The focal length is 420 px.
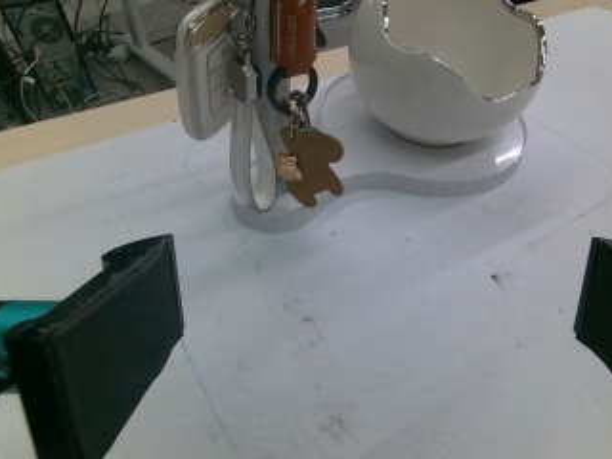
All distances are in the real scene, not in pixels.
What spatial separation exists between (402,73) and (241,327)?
17.4 centimetres

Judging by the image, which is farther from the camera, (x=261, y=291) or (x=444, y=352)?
(x=261, y=291)

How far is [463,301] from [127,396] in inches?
7.75

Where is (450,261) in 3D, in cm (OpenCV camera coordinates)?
(8.9, 1.9, 24.8)

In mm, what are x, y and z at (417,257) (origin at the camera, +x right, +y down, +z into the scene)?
(69, 17, 249)

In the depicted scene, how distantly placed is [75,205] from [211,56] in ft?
0.502

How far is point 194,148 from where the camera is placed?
0.318 metres

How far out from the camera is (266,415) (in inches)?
7.45

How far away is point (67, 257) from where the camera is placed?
0.250 m

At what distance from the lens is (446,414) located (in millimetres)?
188

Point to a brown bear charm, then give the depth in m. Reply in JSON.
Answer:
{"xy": [310, 167], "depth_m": 0.231}

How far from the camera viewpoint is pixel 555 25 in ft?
1.623

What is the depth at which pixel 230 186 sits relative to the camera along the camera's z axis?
0.954 feet

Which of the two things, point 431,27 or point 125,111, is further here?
point 125,111

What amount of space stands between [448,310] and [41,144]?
339mm

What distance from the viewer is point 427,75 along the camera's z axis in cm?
23.9

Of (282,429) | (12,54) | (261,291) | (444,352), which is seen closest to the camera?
(282,429)

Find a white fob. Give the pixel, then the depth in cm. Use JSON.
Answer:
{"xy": [209, 60], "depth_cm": 18.7}

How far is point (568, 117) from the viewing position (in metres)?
0.356
